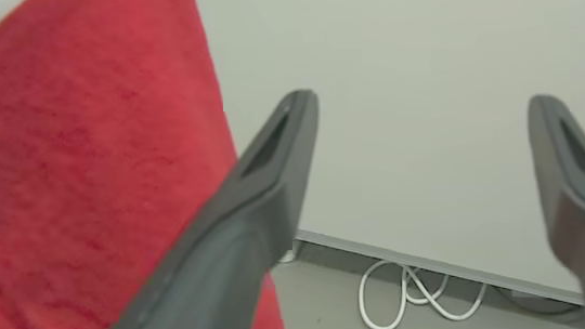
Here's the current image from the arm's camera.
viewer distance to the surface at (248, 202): 8.3 centimetres.
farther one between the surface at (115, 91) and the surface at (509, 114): The surface at (509, 114).
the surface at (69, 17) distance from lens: 13.4 centimetres.
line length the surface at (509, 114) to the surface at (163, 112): 59.6 centimetres.
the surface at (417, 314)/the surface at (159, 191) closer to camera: The surface at (159, 191).
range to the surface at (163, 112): 14.7 centimetres.
